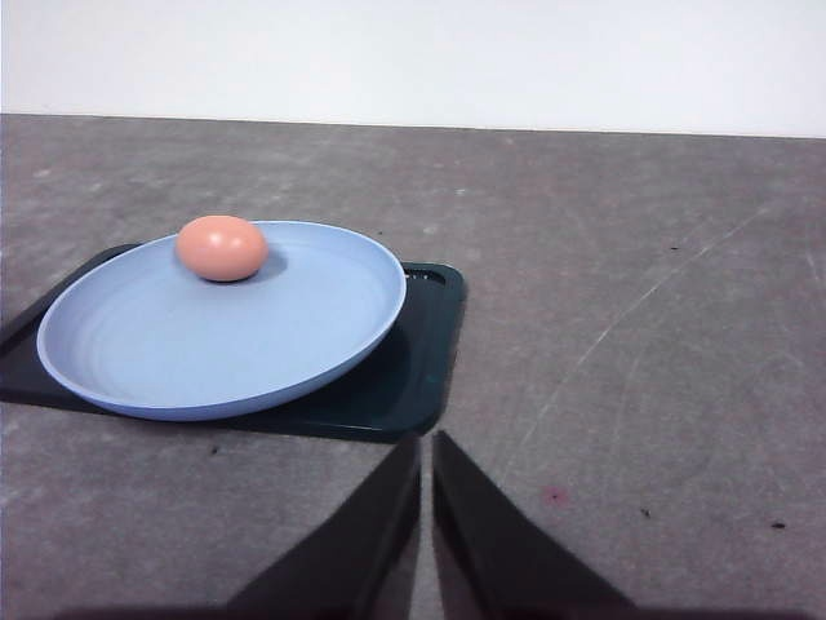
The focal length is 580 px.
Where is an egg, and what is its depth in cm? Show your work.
Location: (222, 248)
Edge pixels: (176, 248), (267, 248)
Apparent size = 267 − 176 = 91 px
Real size ≈ 5.6 cm
Depth = focal length × real size / apparent size = 580 × 5.6 / 91 = 35.7 cm
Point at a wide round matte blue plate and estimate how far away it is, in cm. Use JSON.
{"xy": [152, 341], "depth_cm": 33.7}
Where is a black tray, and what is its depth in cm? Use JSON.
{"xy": [391, 394], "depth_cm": 30.1}
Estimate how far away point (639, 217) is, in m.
0.487
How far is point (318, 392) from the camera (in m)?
0.303
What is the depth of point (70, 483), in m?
0.262
